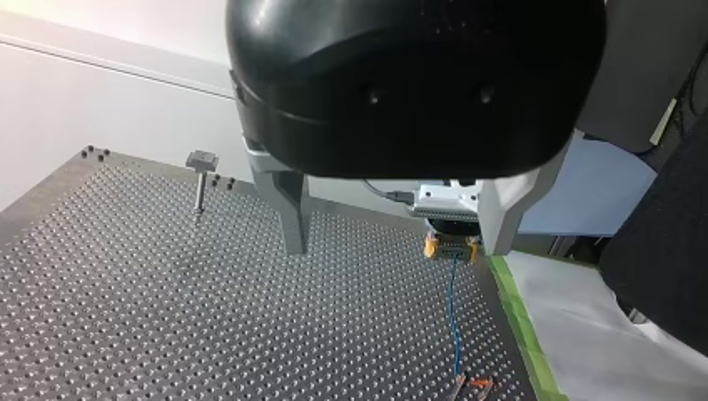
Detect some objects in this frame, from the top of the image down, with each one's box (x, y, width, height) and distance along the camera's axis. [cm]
1. metal bolt: [194, 172, 13, 42], 88.9 cm
2. green tape: [488, 256, 80, 145], 73.6 cm
3. blue cable: [449, 259, 12, 119], 75.5 cm

